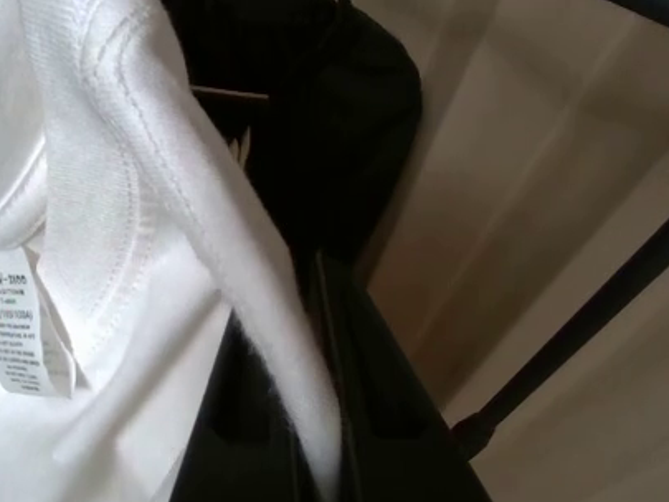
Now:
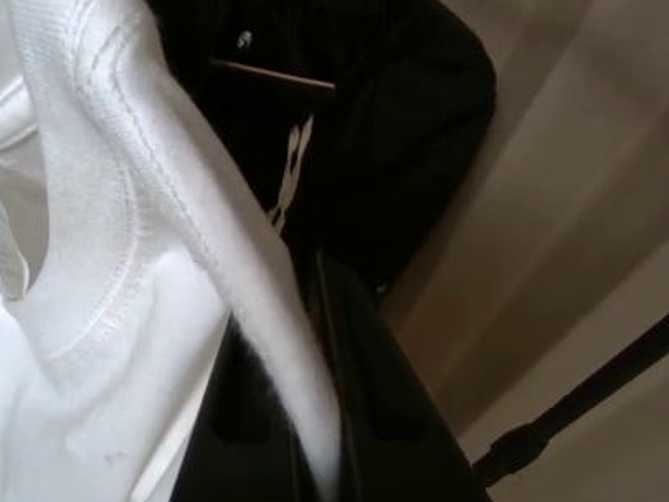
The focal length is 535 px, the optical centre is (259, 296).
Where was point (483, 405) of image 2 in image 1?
[445, 392]
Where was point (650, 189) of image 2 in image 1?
[575, 173]
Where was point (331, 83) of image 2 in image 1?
[265, 94]
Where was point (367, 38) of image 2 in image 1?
[295, 48]
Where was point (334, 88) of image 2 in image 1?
[268, 99]
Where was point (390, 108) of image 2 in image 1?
[324, 113]
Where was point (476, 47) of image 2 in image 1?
[401, 49]
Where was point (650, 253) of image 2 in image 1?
[582, 233]
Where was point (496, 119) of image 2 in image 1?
[429, 116]
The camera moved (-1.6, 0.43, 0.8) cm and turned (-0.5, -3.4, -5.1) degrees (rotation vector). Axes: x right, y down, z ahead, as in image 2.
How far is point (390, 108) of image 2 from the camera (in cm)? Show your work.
In image 1: (324, 113)
Lens distortion: small
With the camera's turn undone = (324, 113) rotated by (0.5, 3.4, 5.1) degrees = (373, 114)
Parallax in x = 373 − 390 = -17 px
Pixels from centre = 373 − 259 = 114 px
Depth = (focal length × move right − pixels from centre × move ahead) / parallax = (535 × (-1.6) − 114 × 0.8) / (-17) = (-856 − 91.2) / (-17) = -947.2 / (-17) = 55.7 cm
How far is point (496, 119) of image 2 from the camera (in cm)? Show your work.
In image 1: (429, 116)
Lens distortion: small
With the camera's turn undone = (429, 116) rotated by (0.5, 3.4, 5.1) degrees = (481, 124)
Parallax in x = 481 − 496 = -15 px
Pixels from centre = 481 − 259 = 222 px
Depth = (focal length × move right − pixels from centre × move ahead) / parallax = (535 × (-1.6) − 222 × 0.8) / (-15) = (-856 − 177.6) / (-15) = -1033.6 / (-15) = 68.9 cm
